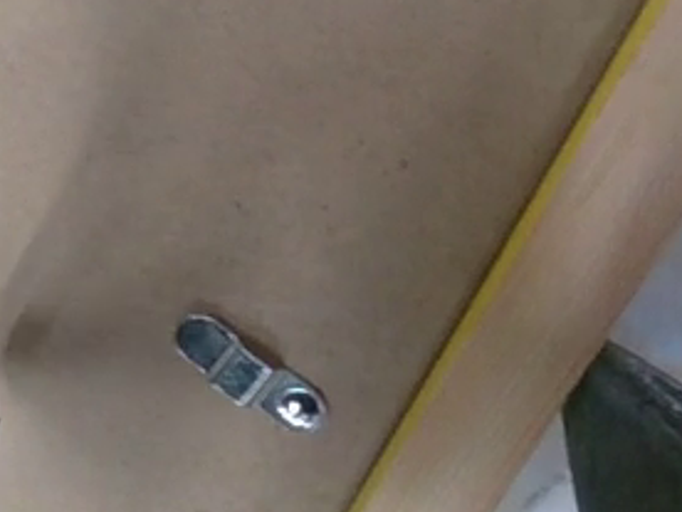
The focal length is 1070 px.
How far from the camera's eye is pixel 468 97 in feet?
0.448

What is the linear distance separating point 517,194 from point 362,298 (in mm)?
26

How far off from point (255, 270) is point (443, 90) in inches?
1.43

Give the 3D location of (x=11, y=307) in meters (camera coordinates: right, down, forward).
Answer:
(-0.049, 0.008, 0.158)

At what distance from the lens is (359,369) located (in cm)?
15.2

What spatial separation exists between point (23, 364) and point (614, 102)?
9.4cm

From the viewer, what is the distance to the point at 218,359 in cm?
15.3

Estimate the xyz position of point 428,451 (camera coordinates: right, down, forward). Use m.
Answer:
(0.012, 0.026, 0.147)

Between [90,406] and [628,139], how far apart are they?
88 mm

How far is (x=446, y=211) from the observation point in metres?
0.142

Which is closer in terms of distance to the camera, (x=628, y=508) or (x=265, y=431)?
(x=628, y=508)

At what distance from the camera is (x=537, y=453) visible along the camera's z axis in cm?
16.0

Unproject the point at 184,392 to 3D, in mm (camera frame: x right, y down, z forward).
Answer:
(-23, 20, 158)

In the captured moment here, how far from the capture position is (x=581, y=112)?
13.4 cm

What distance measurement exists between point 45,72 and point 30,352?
0.043 m

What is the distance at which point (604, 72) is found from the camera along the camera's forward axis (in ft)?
0.434

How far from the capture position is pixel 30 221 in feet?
0.500

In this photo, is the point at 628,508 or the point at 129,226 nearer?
the point at 628,508

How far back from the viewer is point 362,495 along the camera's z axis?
0.507 feet

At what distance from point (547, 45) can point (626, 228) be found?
25 mm
